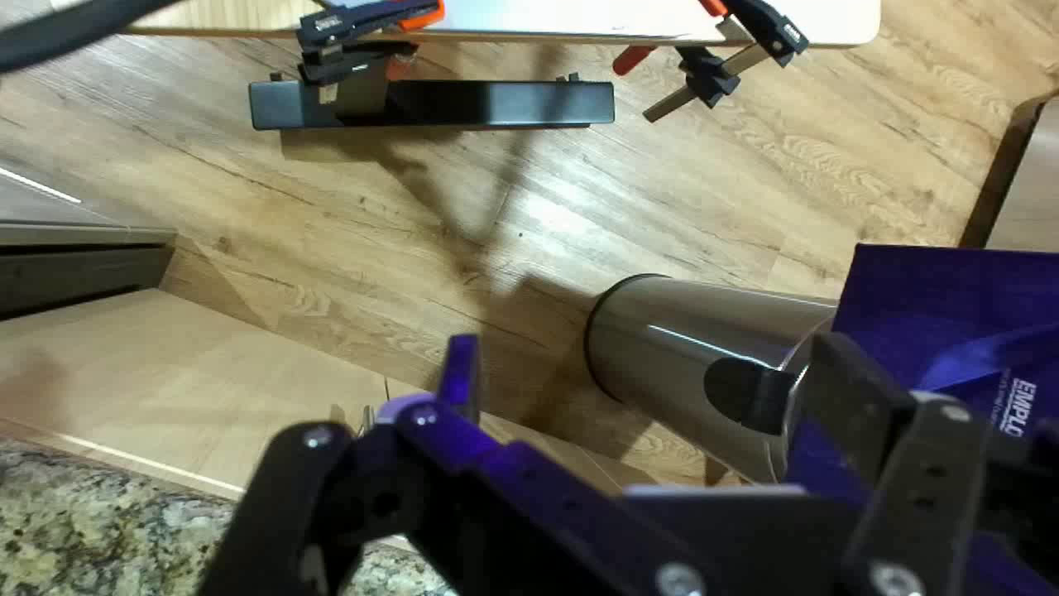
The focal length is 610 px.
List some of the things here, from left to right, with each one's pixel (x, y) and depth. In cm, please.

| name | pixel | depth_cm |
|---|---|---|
| black metal bar | [275, 105] | 105.6 |
| stainless steel trash can | [716, 366] | 80.1 |

